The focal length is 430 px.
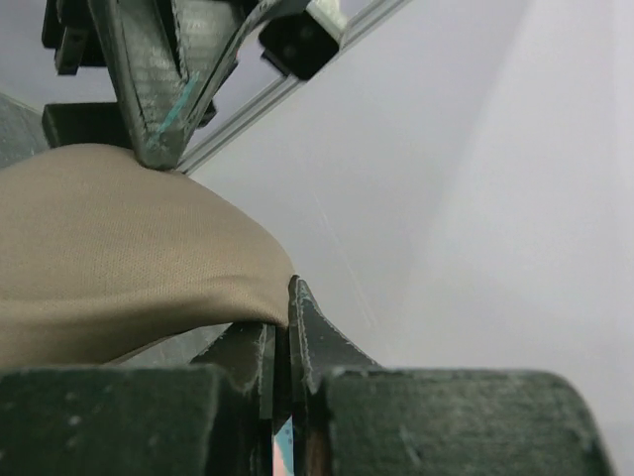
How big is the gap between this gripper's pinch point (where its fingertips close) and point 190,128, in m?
0.065

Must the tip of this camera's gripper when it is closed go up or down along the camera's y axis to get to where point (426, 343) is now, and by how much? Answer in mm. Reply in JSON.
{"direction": "down", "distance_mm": 137}

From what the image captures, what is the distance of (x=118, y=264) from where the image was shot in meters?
0.101

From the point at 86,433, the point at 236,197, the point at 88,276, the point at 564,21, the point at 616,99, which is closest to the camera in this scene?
the point at 86,433

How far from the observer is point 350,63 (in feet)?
2.691

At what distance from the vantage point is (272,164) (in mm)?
845

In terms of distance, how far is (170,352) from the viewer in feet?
1.959

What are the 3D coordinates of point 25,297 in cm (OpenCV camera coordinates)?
(-6.7, 1.4, 9.3)

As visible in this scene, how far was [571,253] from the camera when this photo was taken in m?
0.587

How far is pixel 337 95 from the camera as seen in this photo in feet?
2.672

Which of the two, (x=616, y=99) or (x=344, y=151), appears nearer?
(x=616, y=99)

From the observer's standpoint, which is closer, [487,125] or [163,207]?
[163,207]

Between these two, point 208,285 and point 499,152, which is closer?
point 208,285

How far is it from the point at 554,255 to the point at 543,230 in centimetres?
3.7

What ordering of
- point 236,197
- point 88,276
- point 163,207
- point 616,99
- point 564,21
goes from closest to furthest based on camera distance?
point 88,276, point 163,207, point 616,99, point 564,21, point 236,197

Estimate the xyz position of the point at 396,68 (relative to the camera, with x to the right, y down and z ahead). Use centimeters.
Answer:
(14.0, -30.0, 77.1)

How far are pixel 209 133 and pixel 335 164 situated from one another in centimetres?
29.8

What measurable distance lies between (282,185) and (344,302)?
10.28 inches

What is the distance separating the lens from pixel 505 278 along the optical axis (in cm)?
61.2

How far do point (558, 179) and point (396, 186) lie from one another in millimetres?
228

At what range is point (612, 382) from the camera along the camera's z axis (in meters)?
0.534

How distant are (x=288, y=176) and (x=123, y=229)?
2.369ft

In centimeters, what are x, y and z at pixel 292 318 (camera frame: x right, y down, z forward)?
(-0.6, 2.0, 10.4)

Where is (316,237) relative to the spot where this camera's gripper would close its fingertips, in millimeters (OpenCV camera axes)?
(9, -18, 612)

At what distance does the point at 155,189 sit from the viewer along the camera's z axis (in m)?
0.125

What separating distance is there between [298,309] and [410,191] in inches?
24.40

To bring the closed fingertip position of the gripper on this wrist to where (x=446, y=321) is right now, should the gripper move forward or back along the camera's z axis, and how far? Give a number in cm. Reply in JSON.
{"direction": "forward", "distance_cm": 48.2}
